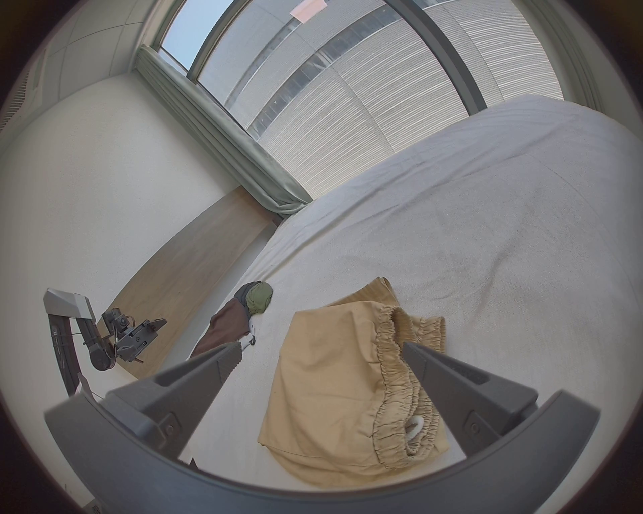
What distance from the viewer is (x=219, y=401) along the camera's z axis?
0.317 metres

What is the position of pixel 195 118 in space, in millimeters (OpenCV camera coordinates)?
(-978, -1088, 932)

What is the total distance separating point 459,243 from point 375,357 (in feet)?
0.688

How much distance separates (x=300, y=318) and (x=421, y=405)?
9.83 inches

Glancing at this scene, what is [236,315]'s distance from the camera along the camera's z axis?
0.529 meters

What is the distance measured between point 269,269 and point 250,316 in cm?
24.2

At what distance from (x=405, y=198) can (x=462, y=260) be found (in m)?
0.283

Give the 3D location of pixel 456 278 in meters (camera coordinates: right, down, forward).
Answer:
(0.180, 0.028, 0.194)

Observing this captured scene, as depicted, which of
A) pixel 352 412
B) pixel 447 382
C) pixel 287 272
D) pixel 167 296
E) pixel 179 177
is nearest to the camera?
pixel 447 382

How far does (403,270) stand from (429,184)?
11.54 inches

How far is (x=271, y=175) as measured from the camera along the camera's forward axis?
1.199m

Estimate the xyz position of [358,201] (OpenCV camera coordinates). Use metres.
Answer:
(0.139, -0.208, 0.620)

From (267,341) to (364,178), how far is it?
871 mm

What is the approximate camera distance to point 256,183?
1.231m

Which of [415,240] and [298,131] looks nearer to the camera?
[415,240]

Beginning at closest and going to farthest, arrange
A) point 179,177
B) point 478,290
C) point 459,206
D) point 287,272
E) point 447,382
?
point 447,382 → point 478,290 → point 459,206 → point 287,272 → point 179,177

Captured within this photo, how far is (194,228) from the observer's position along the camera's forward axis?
948 mm

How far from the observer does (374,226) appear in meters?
0.431

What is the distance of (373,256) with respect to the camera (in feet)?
1.152

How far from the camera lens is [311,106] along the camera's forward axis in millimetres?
926

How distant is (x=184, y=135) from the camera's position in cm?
102.4

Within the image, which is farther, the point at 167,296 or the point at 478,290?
the point at 167,296

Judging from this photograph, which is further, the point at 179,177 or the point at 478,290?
the point at 179,177
